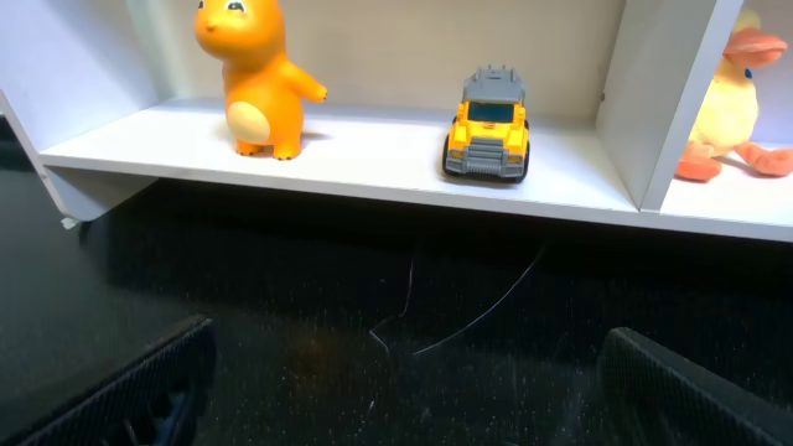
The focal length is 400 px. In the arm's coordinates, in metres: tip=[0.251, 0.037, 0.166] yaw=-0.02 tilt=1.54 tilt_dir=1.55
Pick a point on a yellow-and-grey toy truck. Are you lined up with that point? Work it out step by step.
Yellow-and-grey toy truck: pixel (490, 124)
Spot straight below the gripper: below the image
Gap right in the image ≈ 0.059 m
Gap up in the image ≈ 0.222 m
Image right, in the arm's axes = (cos(yaw), sin(yaw)) = (cos(-0.02), sin(-0.02)) = (1.000, -0.020)
Image up, in the arm's axes = (-sin(yaw), cos(yaw)) = (0.020, 1.000)
Move = gap right × image right + gap up × image up = 0.059 × (1.000, -0.020) + 0.222 × (0.020, 1.000) = (0.063, 0.221) m
Target = tip + move = (0.251, 0.037) + (0.063, 0.221) = (0.314, 0.258) m
Length of the move = √(0.063² + 0.221²) = 0.230 m
Lined up (within 0.02 m)? 0.230 ≥ 0.02, so no
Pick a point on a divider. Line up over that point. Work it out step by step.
Divider: pixel (652, 99)
Spot straight below the gripper: below the image
Gap right in the image ≈ 0.167 m
Gap up in the image ≈ 0.222 m
Image right, in the arm's axes = (cos(yaw), sin(yaw)) = (cos(-0.02), sin(-0.02)) = (1.000, -0.020)
Image up, in the arm's axes = (-sin(yaw), cos(yaw)) = (0.020, 1.000)
Move = gap right × image right + gap up × image up = 0.167 × (1.000, -0.020) + 0.222 × (0.020, 1.000) = (0.171, 0.219) m
Target = tip + move = (0.251, 0.037) + (0.171, 0.219) = (0.422, 0.256) m
Length of the move = √(0.171² + 0.219²) = 0.278 m
Lined up to begin with (within 0.02 m)? 0.278 ≥ 0.02, so no
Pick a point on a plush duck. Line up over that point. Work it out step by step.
Plush duck: pixel (741, 93)
Spot straight below the gripper: below the image
Gap right in the image ≈ 0.249 m
Gap up in the image ≈ 0.258 m
Image right, in the arm's axes = (cos(yaw), sin(yaw)) = (cos(-0.02), sin(-0.02)) = (1.000, -0.020)
Image up, in the arm's axes = (-sin(yaw), cos(yaw)) = (0.020, 1.000)
Move = gap right × image right + gap up × image up = 0.249 × (1.000, -0.020) + 0.258 × (0.020, 1.000) = (0.254, 0.253) m
Target = tip + move = (0.251, 0.037) + (0.254, 0.253) = (0.505, 0.290) m
Length of the move = √(0.254² + 0.253²) = 0.359 m
Lined up to begin with (within 0.02 m)? 0.359 ≥ 0.02, so no
